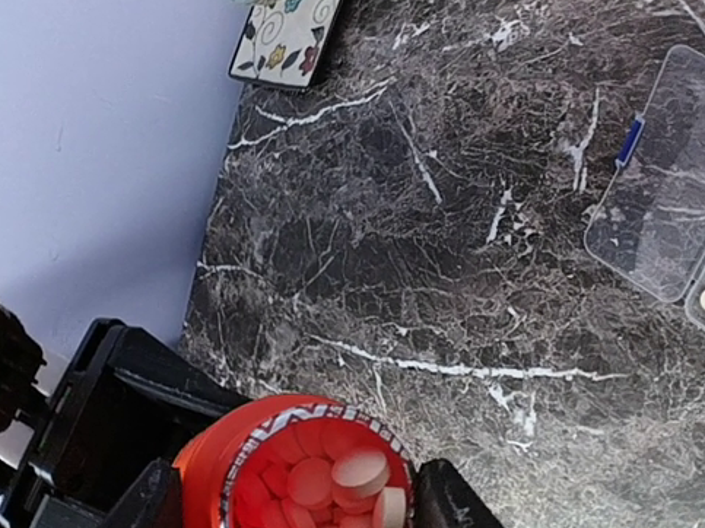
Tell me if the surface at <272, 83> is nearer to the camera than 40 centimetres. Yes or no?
No
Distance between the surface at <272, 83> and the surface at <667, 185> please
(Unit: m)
0.441 metres
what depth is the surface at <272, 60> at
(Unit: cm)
56.7 centimetres
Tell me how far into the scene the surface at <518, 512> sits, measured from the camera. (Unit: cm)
28.6 centimetres
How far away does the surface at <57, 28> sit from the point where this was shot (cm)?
50.3 centimetres
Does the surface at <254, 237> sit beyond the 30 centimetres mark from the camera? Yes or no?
Yes
